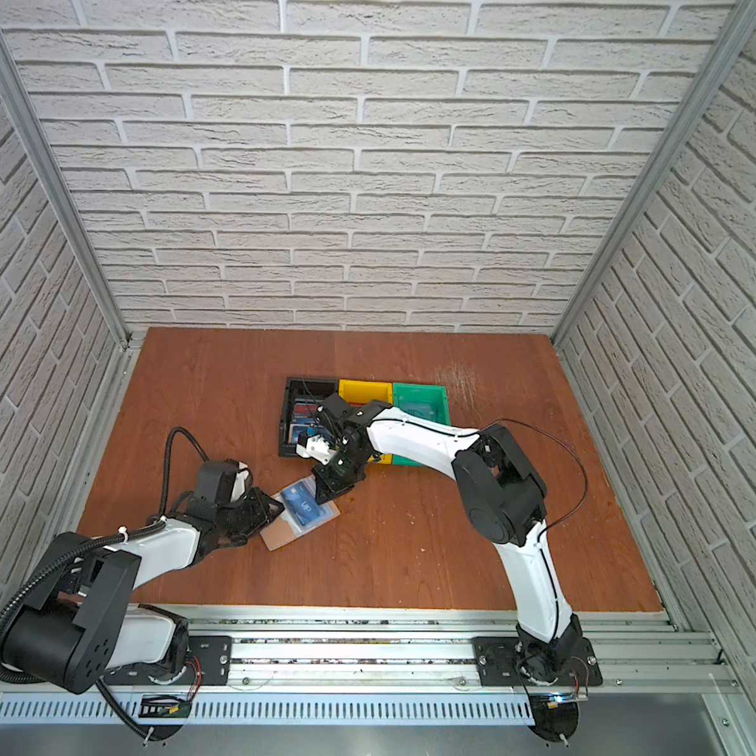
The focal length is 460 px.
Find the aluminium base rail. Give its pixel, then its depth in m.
(271, 656), 0.770 m
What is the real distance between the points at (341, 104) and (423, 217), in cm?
30.0
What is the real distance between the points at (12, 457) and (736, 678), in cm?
129.3
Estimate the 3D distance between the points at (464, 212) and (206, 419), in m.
0.755
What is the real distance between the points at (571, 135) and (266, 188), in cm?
61.4
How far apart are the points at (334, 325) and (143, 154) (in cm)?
59.9
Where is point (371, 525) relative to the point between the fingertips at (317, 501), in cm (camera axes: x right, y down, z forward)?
10.7, 4.3, -1.7
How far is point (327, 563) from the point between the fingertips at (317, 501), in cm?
12.0
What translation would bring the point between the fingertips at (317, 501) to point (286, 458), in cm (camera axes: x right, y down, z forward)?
-6.8, -7.8, 6.5
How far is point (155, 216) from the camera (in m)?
1.014
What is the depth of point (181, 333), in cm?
125.3
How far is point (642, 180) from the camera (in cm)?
93.2
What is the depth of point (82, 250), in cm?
103.7
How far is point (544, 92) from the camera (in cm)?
82.6
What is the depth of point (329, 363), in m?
1.197
